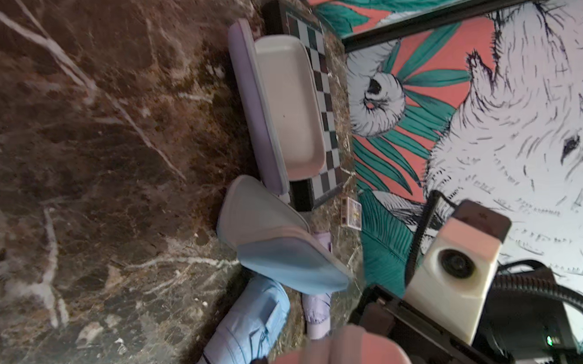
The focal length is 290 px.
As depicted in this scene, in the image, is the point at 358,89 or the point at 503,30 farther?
the point at 358,89

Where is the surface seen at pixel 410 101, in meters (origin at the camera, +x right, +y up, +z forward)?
(0.312, 0.195, 0.749)

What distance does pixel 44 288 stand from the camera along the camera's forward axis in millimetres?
202

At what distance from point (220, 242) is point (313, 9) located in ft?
1.737

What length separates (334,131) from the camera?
0.563m

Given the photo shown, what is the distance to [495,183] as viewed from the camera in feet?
2.127

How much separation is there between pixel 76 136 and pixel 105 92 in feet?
0.132

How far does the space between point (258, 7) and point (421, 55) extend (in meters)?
0.483

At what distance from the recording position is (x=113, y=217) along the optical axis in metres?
0.242

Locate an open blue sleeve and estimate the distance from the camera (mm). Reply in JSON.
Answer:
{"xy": [279, 238], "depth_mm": 272}

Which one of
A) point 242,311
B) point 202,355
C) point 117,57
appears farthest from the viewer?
point 242,311

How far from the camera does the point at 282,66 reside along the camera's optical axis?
42.7 centimetres

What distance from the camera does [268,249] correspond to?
0.278m

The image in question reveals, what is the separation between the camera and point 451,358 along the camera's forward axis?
155 mm

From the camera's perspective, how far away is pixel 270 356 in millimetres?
381

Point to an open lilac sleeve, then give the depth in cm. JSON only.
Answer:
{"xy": [259, 99], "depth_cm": 31.9}

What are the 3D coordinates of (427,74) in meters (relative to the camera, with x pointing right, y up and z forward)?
(0.347, 0.255, 0.726)

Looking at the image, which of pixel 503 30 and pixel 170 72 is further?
pixel 503 30

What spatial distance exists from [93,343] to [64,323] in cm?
2.5
